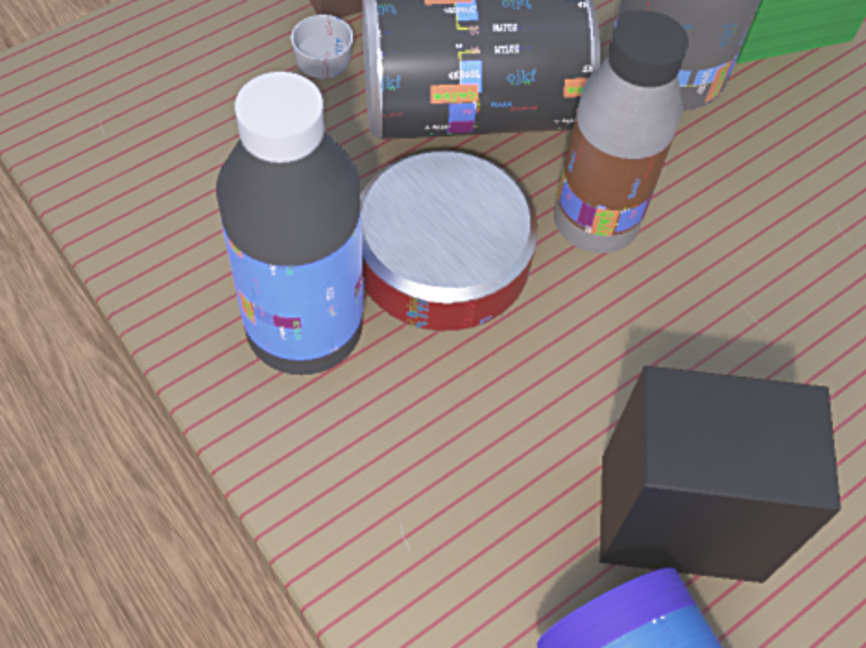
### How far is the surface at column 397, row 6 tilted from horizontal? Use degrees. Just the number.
4

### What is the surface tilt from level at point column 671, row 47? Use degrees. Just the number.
0

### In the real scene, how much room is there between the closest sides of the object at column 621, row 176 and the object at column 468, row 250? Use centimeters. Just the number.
1.8

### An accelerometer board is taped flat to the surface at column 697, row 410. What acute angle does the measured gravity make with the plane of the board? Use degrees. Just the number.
90

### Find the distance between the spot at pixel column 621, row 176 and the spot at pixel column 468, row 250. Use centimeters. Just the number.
7.5

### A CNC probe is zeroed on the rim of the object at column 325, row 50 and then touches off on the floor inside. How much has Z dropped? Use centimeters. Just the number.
1.2

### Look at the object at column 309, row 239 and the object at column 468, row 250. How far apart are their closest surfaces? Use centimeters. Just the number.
0.4

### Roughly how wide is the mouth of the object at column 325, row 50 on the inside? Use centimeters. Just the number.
3.1

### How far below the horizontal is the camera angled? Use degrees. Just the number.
60

